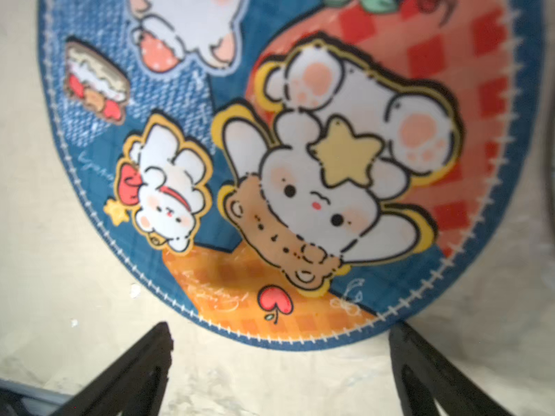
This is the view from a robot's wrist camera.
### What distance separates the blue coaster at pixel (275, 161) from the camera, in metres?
Approximately 0.084 metres.

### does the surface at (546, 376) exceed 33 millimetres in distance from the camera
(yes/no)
Yes.

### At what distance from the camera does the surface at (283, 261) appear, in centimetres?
Approximately 9.8 centimetres.

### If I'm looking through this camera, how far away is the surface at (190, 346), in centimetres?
Approximately 13.8 centimetres.

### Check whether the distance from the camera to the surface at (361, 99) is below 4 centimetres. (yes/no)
No.

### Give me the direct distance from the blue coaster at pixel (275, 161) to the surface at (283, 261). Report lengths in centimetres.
Approximately 3.9 centimetres.

